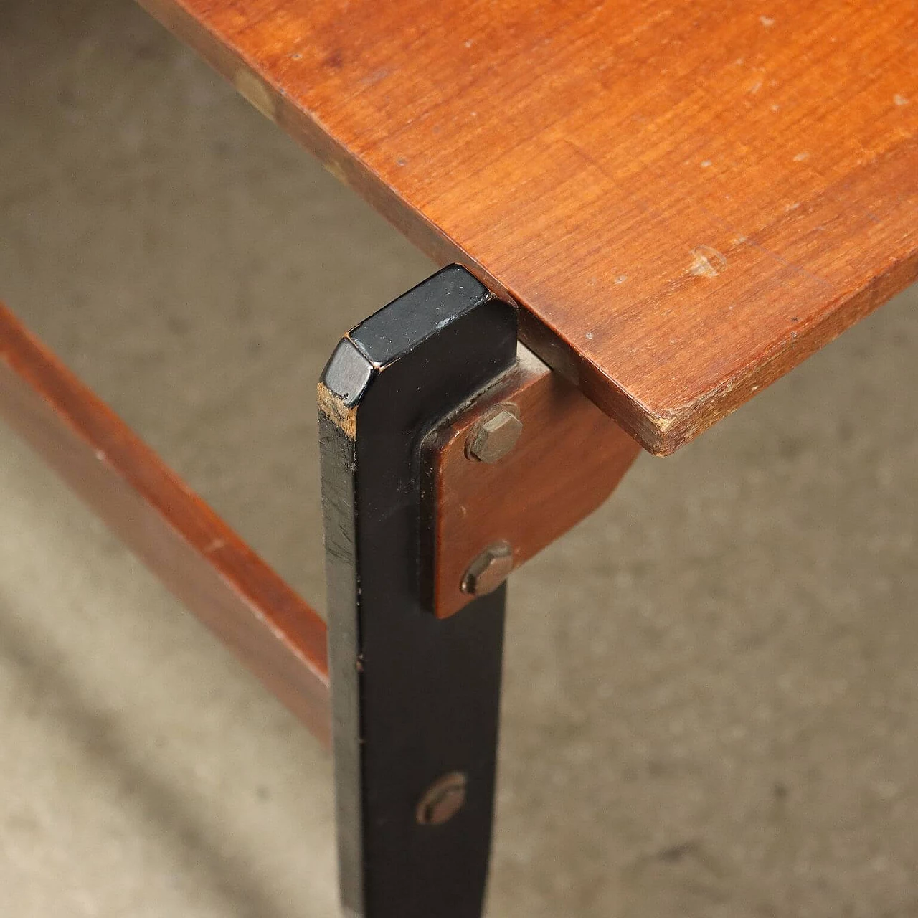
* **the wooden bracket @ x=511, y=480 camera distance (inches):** 18.6
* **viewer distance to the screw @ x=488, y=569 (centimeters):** 48.9
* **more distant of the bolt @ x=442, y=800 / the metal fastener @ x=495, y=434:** bolt
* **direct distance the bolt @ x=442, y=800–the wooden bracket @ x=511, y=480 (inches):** 5.2
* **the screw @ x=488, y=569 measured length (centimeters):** 1.3
